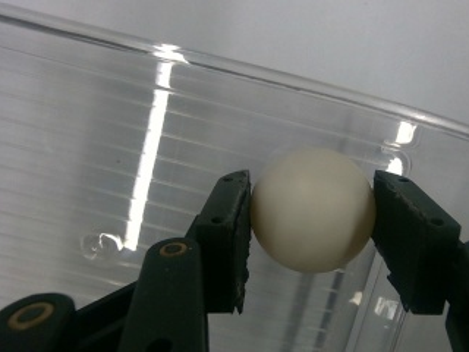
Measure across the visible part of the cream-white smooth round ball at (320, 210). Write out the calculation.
True size ≈ 3.6 cm
Edge pixels: (251, 210), (374, 210)
Size in the image = 374 - 251 = 123 px
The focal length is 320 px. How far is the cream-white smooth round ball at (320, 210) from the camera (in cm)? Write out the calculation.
Depth = focal length · true size / size in the image = 320 · 3.6 / 123 = 9.4 cm
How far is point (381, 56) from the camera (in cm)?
14.1
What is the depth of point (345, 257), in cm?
9.1
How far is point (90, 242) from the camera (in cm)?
15.2
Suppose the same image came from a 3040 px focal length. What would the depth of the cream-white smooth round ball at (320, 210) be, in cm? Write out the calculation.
Depth = focal length · true size / size in the image = 3040 · 3.6 / 123 = 89.0 cm
